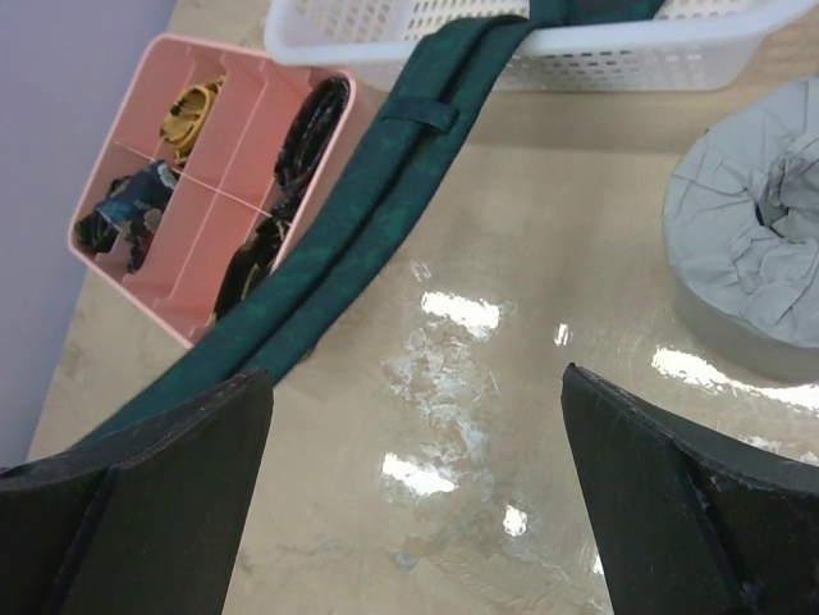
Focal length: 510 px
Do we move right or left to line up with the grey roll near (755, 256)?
right

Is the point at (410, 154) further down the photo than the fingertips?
no

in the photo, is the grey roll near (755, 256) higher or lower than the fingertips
higher

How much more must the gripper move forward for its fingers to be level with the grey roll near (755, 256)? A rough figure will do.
about 2 inches

